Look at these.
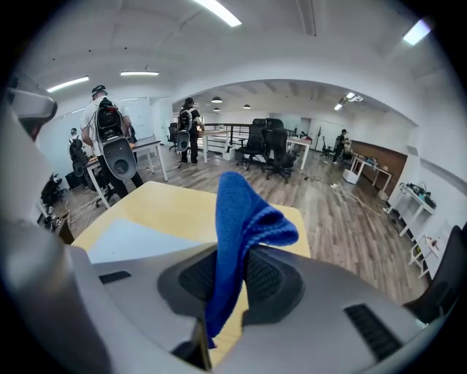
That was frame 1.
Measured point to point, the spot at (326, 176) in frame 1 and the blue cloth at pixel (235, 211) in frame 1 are 3.48 m apart.
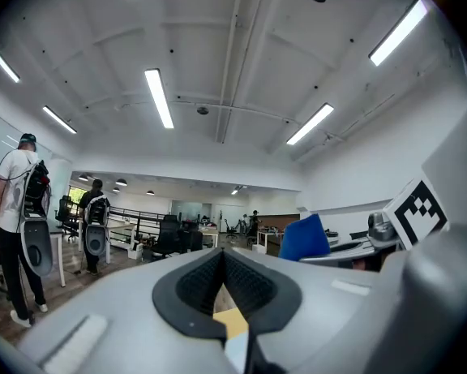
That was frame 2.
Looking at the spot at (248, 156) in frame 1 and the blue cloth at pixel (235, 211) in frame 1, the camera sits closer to the blue cloth at pixel (235, 211) in frame 1.
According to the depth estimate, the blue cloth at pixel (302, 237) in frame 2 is 0.16 m from the camera.
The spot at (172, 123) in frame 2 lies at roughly 1.96 m from the camera.
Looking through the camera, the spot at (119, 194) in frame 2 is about 4.20 m away.
